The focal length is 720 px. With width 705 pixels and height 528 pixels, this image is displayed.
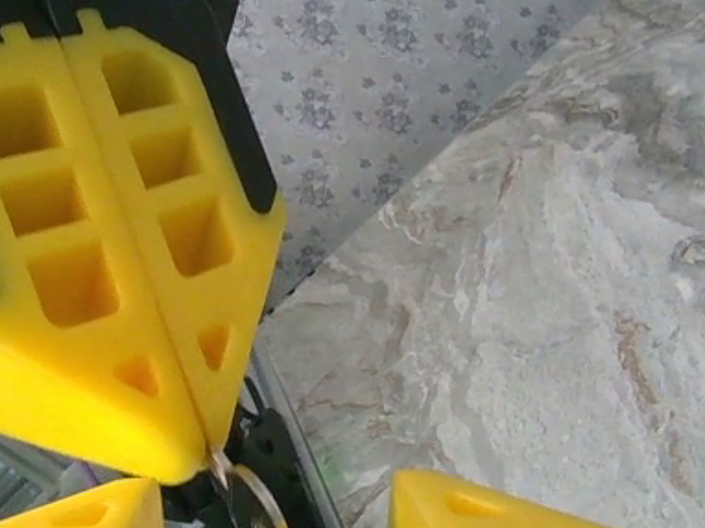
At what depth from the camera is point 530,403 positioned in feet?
1.485

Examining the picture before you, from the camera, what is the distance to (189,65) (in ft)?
0.352

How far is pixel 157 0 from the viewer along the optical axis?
0.353 feet

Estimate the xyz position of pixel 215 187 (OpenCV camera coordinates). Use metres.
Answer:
(-0.020, -0.011, 0.105)

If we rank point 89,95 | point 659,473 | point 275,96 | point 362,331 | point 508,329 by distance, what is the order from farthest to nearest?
point 275,96
point 362,331
point 508,329
point 659,473
point 89,95

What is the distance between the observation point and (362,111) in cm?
76.6

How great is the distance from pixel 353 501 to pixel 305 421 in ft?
0.329

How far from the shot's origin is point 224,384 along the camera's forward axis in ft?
0.324

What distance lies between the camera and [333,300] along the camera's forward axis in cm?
67.0

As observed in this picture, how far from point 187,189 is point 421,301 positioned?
0.491 m

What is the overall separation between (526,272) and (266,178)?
1.449 ft

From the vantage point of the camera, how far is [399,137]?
31.12 inches

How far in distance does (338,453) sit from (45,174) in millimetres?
464

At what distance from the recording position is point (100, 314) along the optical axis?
0.097 meters

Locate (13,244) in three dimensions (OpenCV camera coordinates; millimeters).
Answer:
(-43, -2, 87)

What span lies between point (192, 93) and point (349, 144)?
0.677m

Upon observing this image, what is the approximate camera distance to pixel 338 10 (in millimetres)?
715

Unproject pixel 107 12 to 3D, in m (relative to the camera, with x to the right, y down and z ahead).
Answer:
(-0.036, -0.038, 0.102)

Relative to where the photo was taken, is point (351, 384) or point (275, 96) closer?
point (351, 384)

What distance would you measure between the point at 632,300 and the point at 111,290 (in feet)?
1.353

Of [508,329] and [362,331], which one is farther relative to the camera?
[362,331]

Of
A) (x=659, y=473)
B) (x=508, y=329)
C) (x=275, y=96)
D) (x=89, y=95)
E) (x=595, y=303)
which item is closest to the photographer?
(x=89, y=95)

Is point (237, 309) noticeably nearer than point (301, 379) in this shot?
Yes
